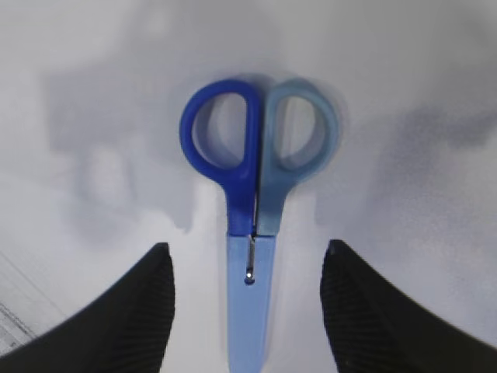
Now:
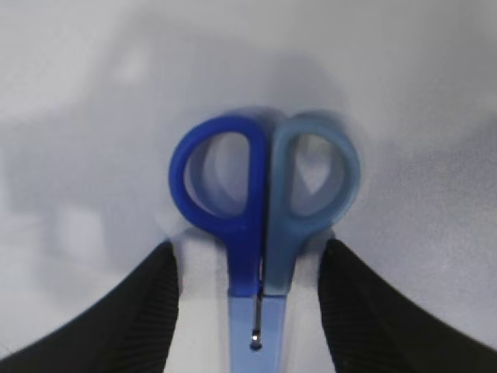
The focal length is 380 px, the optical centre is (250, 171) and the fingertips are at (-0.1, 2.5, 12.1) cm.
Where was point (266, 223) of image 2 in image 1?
[260, 173]
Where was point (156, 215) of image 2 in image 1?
[168, 166]
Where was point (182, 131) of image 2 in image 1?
[191, 93]
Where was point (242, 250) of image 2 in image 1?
[240, 196]
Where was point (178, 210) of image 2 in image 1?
[188, 159]
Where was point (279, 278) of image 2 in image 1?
[270, 221]
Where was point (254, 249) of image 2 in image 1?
[249, 194]
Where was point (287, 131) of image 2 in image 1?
[278, 95]
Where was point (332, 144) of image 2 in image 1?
[316, 108]
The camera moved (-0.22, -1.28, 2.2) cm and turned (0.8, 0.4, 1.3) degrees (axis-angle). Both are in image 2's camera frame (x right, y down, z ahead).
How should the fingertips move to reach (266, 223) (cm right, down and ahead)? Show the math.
In image 1: (260, 173)
Lens distortion: small
Corrected for the turn = (260, 173) rotated by (-0.8, -0.4, -1.3) degrees = (257, 178)
Disparity in y = 178 − 223 = -45 px
Pixels from centre = 178 − 171 = 7 px
Depth = (focal length × move down − pixels from centre × move ahead) ÷ disparity = (380 × (-1.28) − 7 × 2.2) ÷ (-45) = (-486.4 − 15.4) ÷ (-45) = -501.8 ÷ (-45) = 11.2 cm
Right of the camera = (x − centre x) × depth ÷ focal length = (266 − 250) × 11.2 ÷ 380 = 0.5 cm
Down from the camera = (y − centre y) × depth ÷ focal length = (223 − 171) × 11.2 ÷ 380 = 1.5 cm
Offset = (right, down, depth) − fingertips = (0.5, 1.5, 11.2) − (-0.1, 2.5, 12.1) = (0.6, -1.0, -0.9) cm
Is that point where the fingertips would close? maybe
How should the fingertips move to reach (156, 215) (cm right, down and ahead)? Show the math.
In image 1: (168, 166)
Lens distortion: small
Corrected for the turn = (168, 166) rotated by (-0.8, -0.4, -1.3) degrees = (165, 173)
Disparity in y = 173 − 215 = -42 px
Pixels from centre = 173 − 171 = 2 px
Depth = (focal length × move down − pixels from centre × move ahead) ÷ disparity = (380 × (-1.28) − 2 × 2.2) ÷ (-42) = (-486.4 − 4.4) ÷ (-42) = -490.8 ÷ (-42) = 11.7 cm
Right of the camera = (x − centre x) × depth ÷ focal length = (156 − 250) × 11.7 ÷ 380 = -2.9 cm
Down from the camera = (y − centre y) × depth ÷ focal length = (215 − 171) × 11.7 ÷ 380 = 1.4 cm
Offset = (right, down, depth) − fingertips = (-2.9, 1.4, 11.7) − (-0.1, 2.5, 12.1) = (-2.8, -1.1, -0.4) cm
Is that point where the fingertips would close? maybe
